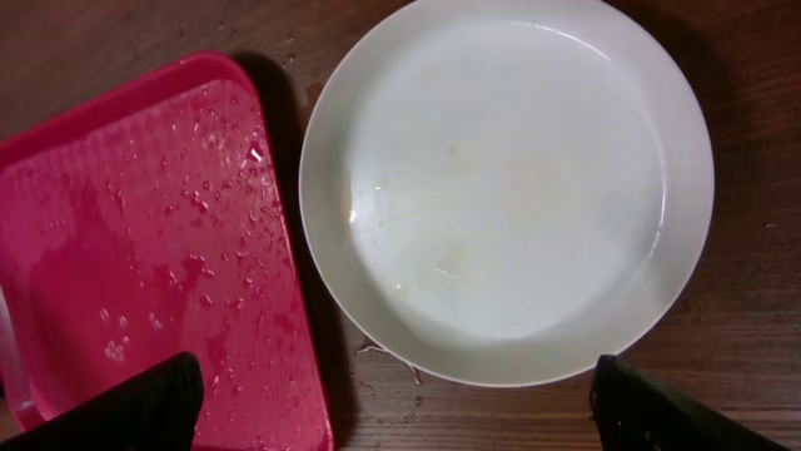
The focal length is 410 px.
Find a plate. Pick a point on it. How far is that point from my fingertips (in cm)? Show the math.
Where the fingertips would meet: at (396, 373), depth ≈ 9.5 cm
Plate: at (507, 176), depth ≈ 20.5 cm
Forward = object depth - fingertip depth = 20.5 - 9.5 = 11.0 cm
Right of the fingertips ≈ 5.6 cm
Down from the fingertips ≈ -5.9 cm
Straight-line distance = √(forward² + right² + down²) = √(11.0² + 5.6² + (-5.9)²) = 13.7 cm
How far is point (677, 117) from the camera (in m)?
0.16
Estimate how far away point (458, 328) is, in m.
0.22
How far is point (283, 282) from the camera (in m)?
0.27
